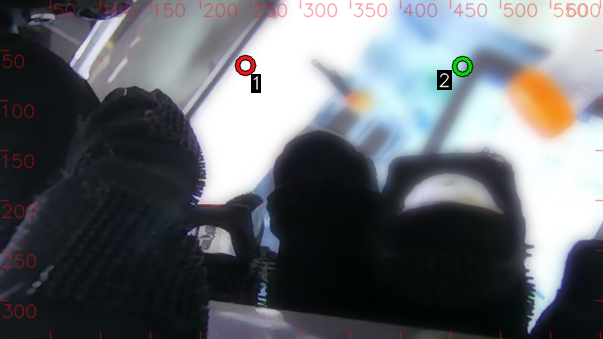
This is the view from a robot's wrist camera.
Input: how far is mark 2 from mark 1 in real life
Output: 656 millimetres.
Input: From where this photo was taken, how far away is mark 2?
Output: 977 millimetres.
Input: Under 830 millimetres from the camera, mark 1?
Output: No.
